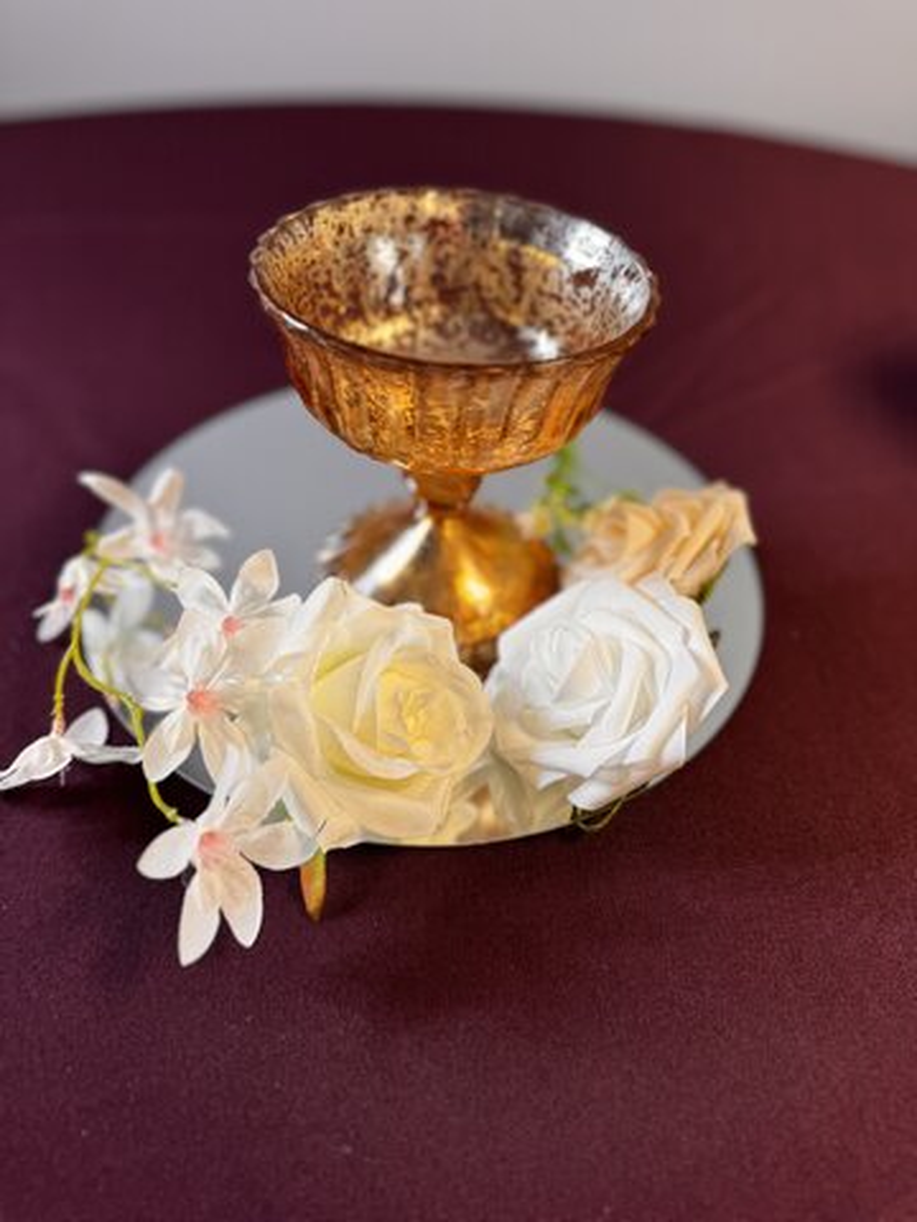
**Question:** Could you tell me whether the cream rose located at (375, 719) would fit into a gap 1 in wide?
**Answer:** no

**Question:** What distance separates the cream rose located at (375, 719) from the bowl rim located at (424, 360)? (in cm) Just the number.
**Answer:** 10.4

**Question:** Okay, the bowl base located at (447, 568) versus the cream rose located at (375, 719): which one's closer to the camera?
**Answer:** cream rose

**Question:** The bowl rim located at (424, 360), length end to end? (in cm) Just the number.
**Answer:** 11.7

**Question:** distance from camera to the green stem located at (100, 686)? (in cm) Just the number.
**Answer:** 54.9

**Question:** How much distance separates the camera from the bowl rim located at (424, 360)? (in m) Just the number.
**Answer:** 0.558

